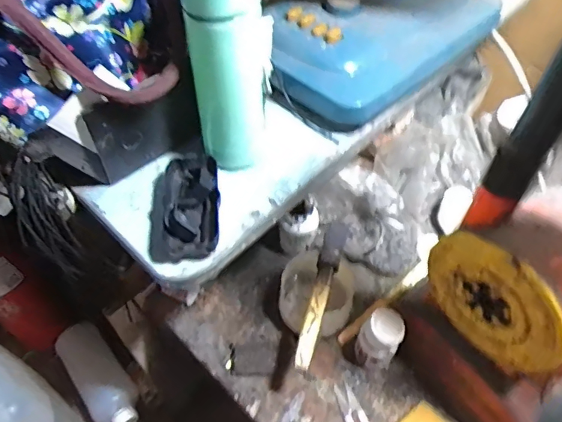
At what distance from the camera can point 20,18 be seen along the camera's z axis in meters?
0.311

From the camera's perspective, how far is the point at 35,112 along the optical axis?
0.361m

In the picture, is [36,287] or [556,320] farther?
[36,287]

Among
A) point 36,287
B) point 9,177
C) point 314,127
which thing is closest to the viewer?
point 9,177

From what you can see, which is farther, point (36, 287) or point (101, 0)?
point (36, 287)

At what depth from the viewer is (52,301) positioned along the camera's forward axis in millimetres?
843

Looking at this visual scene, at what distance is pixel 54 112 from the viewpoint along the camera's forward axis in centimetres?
36.9

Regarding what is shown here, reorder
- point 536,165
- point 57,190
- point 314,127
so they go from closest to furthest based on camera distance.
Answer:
point 536,165 < point 57,190 < point 314,127

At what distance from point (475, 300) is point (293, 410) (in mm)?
234

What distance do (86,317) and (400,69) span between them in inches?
29.82

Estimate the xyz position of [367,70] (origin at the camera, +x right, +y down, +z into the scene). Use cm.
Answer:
(9.4, -15.3, 51.2)

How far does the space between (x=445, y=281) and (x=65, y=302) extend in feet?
2.337

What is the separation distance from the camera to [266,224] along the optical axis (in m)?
0.440

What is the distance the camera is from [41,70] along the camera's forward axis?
0.367 metres

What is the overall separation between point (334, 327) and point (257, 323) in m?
0.095

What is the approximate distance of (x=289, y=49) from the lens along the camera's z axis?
508mm

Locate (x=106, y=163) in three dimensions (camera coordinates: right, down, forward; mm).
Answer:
(-168, -46, 435)

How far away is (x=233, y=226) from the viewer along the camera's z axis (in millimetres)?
431

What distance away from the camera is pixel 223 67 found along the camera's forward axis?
15.86 inches

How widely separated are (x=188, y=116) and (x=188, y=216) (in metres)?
0.102

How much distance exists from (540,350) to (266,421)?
0.923ft

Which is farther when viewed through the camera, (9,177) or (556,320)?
(9,177)

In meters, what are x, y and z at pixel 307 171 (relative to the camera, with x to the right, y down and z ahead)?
(0.026, -0.040, 0.478)
